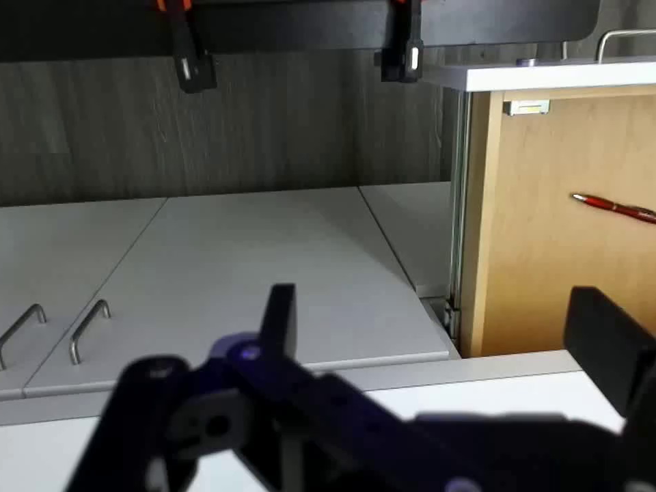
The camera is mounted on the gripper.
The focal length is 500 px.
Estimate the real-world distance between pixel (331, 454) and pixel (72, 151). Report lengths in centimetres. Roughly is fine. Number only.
128
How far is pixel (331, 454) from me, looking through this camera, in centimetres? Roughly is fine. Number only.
8
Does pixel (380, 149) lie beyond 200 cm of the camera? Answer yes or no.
No.
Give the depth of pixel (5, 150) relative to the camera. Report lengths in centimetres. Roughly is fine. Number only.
118
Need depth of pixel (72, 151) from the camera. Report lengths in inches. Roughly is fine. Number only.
47
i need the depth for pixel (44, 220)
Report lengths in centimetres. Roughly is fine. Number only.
104
